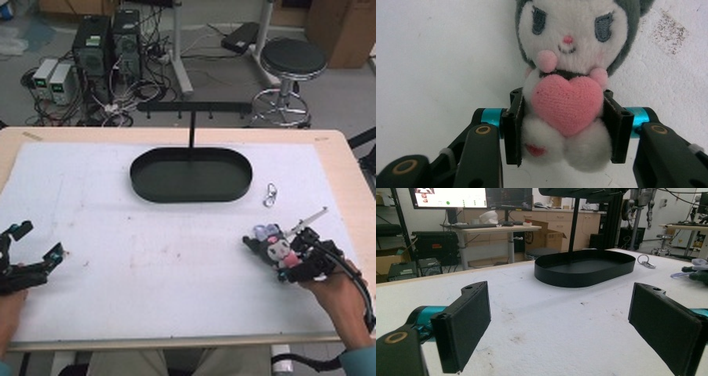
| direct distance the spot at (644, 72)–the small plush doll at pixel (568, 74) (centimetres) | 7 |
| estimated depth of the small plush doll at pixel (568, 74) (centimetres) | 8 |
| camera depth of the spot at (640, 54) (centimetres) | 12 |
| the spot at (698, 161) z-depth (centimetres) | 5 |
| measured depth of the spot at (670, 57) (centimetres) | 12 |
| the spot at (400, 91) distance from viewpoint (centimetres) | 12 |
